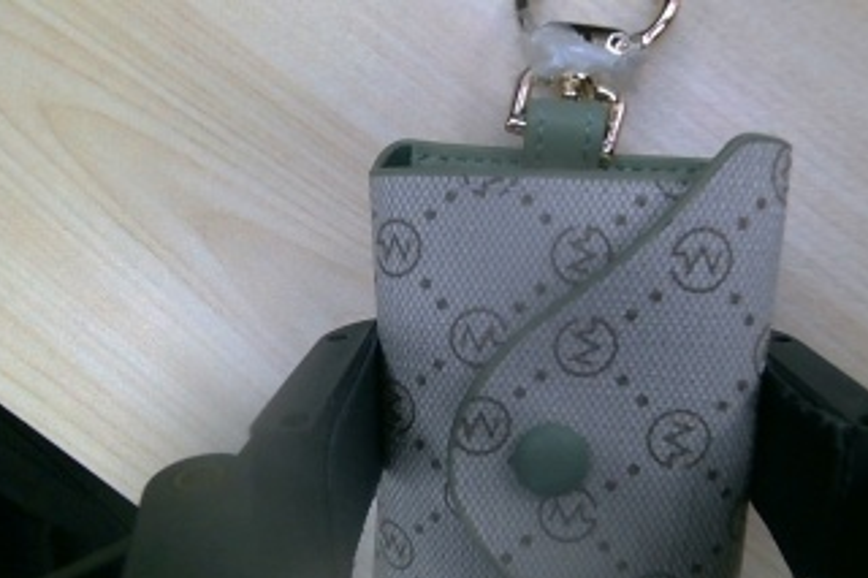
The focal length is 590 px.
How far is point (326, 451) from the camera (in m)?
0.068
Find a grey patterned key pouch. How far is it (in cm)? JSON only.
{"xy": [576, 275], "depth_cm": 7.8}
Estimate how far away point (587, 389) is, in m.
0.078
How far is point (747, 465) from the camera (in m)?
0.083
